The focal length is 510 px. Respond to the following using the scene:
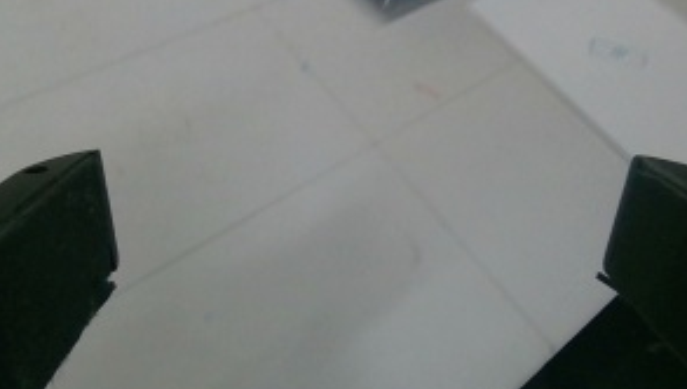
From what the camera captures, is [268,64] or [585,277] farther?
[268,64]

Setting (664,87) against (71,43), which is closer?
(71,43)

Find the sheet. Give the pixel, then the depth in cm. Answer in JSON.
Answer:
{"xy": [638, 66], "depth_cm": 27.1}

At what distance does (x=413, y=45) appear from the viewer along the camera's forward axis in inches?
9.91

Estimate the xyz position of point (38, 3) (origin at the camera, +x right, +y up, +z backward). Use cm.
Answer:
(-13.7, 8.6, -22.7)

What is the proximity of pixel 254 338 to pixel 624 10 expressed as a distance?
0.888ft

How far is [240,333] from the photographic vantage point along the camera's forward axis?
0.170 metres

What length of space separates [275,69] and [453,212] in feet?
0.330

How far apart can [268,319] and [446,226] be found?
8.0 centimetres

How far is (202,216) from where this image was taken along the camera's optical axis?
7.43 inches

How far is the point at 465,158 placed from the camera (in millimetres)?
222

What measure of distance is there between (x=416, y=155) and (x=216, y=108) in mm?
86

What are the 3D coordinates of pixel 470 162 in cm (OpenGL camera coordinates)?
(5.4, 1.3, -22.2)

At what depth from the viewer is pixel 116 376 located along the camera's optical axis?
15.7 centimetres

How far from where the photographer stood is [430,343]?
179 mm

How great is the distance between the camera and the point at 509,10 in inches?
10.87

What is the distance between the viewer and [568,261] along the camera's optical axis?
20.6cm

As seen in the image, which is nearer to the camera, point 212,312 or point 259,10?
point 212,312
